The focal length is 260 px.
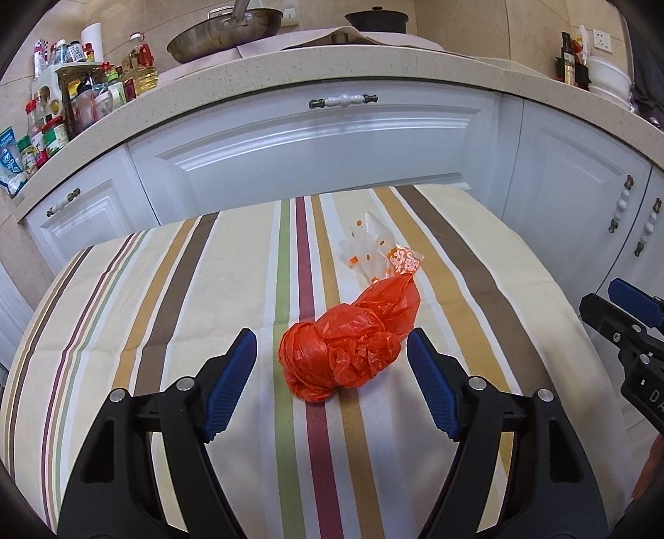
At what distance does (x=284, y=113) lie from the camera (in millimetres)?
367

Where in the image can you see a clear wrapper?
[373, 253]

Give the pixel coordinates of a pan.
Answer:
(224,29)

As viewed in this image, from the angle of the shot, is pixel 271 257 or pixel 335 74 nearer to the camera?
pixel 271 257

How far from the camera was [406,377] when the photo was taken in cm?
15.0

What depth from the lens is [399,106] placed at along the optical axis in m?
0.406

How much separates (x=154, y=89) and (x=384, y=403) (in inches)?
19.74

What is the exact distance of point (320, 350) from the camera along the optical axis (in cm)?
12.7

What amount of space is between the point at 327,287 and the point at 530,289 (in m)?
0.190

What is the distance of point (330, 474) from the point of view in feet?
0.359

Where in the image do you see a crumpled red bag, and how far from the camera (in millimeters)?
(348, 344), 123 millimeters

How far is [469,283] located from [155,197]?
1.709ft

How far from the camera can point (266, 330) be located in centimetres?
18.9

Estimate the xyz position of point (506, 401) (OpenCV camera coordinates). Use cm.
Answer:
(6.0, 4.6, 6.5)

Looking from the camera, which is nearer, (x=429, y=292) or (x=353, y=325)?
(x=353, y=325)

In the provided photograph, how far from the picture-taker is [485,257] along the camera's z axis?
223mm

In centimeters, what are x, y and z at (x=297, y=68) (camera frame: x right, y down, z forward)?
(-5.6, -31.4, 30.9)

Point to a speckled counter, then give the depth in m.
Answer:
(332, 62), 0.313 m

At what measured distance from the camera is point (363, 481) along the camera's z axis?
10.4 centimetres

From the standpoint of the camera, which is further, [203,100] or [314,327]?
[203,100]

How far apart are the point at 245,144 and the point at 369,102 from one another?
233 millimetres
